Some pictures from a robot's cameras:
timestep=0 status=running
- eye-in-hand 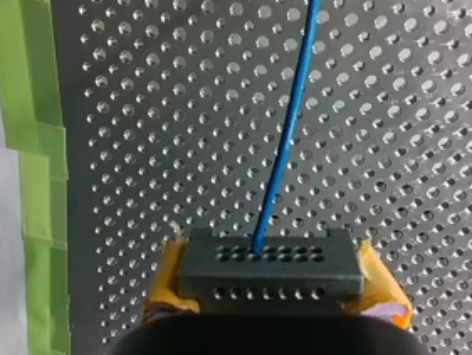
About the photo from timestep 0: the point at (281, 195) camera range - 40.5 cm
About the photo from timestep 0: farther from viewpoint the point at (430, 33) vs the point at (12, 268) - the point at (12, 268)
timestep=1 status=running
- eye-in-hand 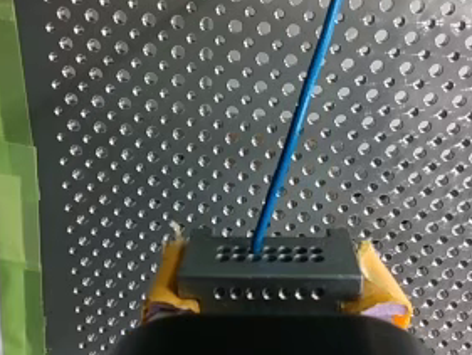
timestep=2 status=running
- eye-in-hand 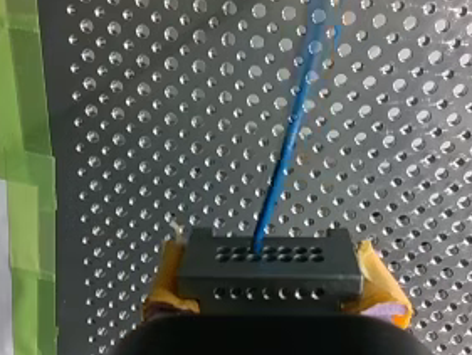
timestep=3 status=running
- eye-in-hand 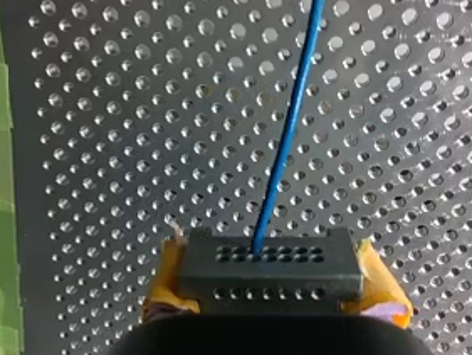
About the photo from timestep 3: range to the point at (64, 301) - 42.7 cm
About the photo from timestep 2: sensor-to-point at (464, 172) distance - 35.7 cm
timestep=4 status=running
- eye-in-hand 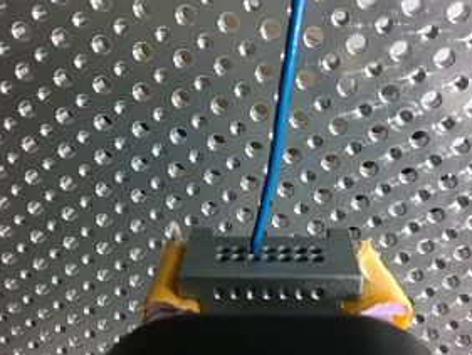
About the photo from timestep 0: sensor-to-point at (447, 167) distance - 37.5 cm
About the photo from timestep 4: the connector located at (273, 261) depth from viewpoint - 11.7 cm
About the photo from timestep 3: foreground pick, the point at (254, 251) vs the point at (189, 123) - the point at (254, 251)
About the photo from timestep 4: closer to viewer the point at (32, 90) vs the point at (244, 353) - the point at (244, 353)
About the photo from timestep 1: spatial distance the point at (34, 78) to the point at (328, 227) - 24.9 cm
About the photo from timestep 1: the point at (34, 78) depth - 38.2 cm
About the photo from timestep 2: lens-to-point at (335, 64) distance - 34.5 cm
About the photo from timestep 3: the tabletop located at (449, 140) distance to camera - 32.0 cm
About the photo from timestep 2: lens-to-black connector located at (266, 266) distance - 11.7 cm
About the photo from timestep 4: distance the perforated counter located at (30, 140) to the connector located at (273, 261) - 20.9 cm
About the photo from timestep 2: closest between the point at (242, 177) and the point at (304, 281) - the point at (304, 281)
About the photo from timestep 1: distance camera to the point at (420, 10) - 33.3 cm
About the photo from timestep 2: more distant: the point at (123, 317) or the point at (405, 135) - the point at (123, 317)
